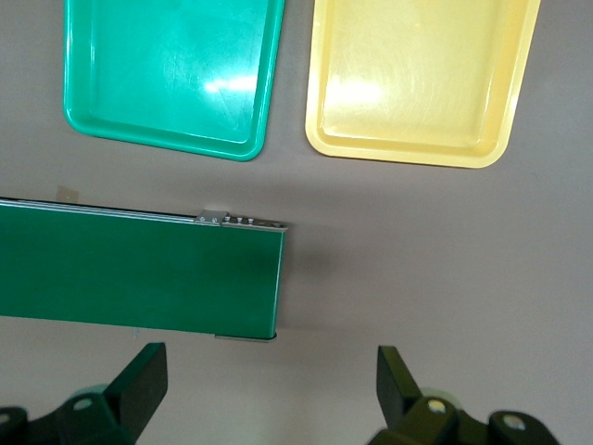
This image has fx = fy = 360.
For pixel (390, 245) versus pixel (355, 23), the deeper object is pixel (390, 245).
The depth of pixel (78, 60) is 44 centimeters.
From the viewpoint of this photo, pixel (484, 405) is 60 centimeters away.
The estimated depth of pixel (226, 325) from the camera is 48 centimeters.
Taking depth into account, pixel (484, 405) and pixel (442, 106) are 49 centimeters apart.
